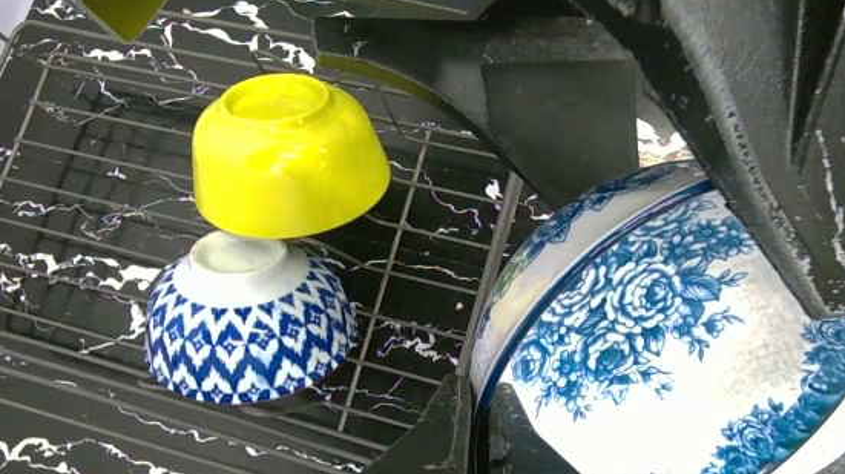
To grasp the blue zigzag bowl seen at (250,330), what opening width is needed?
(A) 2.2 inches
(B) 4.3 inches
B

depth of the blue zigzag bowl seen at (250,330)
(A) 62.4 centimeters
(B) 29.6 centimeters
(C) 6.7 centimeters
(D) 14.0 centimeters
B

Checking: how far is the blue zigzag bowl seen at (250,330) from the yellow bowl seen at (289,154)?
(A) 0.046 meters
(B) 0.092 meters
B

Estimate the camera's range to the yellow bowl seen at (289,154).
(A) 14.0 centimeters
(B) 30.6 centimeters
B

